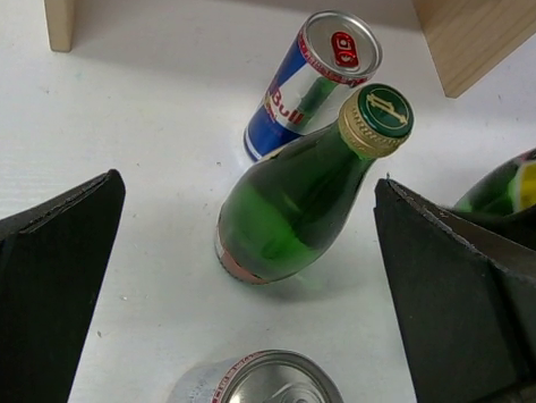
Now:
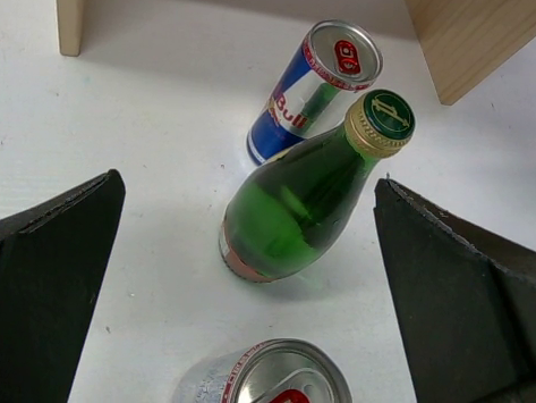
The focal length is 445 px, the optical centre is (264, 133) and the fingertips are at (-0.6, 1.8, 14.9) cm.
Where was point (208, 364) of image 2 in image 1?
[200, 372]
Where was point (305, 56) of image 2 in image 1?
[300, 49]
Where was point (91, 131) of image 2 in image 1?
[82, 129]
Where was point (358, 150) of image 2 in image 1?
[353, 149]
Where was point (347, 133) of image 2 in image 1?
[341, 131]
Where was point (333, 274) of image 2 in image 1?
[333, 274]
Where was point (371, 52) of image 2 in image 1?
[369, 44]
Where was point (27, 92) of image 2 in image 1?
[17, 90]
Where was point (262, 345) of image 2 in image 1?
[251, 357]
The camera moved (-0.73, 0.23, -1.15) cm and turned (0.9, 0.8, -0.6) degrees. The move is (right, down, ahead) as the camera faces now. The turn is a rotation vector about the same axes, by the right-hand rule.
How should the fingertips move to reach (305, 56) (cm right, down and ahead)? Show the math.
In image 1: (300, 49)
Lens distortion: small
Corrected for the turn = (300, 49) rotated by (-0.9, -0.8, 0.6) degrees = (294, 57)
Shift in x = 294 - 305 = -11 px
Pixels from centre = 294 - 264 = 30 px
Depth = (focal length * move right - pixels from centre * move ahead) / shift = (445 * (-0.73) - 30 * (-1.15)) / (-11) = (-324.85 - (-34.5)) / (-11) = -290.35 / (-11) = 26.4 cm
Right of the camera = (x - centre x) * depth / focal length = (305 - 264) * 26.4 / 445 = 2.4 cm
Down from the camera = (y - centre y) * depth / focal length = (56 - 133) * 26.4 / 445 = -4.6 cm
Offset = (right, down, depth) - fingertips = (2.4, -4.6, 26.4) - (-0.6, 1.8, 14.9) = (3.0, -6.4, 11.5) cm
If I closed now, would that point be between the fingertips? no
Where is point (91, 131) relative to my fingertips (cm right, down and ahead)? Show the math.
In image 1: (82, 129)
Lens distortion: small
Corrected for the turn = (82, 129) rotated by (-0.9, -0.8, 0.6) degrees = (75, 134)
Shift in x = 75 - 91 = -16 px
Pixels from centre = 75 - 264 = -189 px
Depth = (focal length * move right - pixels from centre * move ahead) / shift = (445 * (-0.73) - (-189) * (-1.15)) / (-16) = (-324.85 - 217.35) / (-16) = -542.2 / (-16) = 33.9 cm
Right of the camera = (x - centre x) * depth / focal length = (91 - 264) * 33.9 / 445 = -13.2 cm
Down from the camera = (y - centre y) * depth / focal length = (131 - 133) * 33.9 / 445 = -0.2 cm
Offset = (right, down, depth) - fingertips = (-13.2, -0.2, 33.9) - (-0.6, 1.8, 14.9) = (-12.6, -2.0, 19.0) cm
If I closed now, would that point be between the fingertips? no
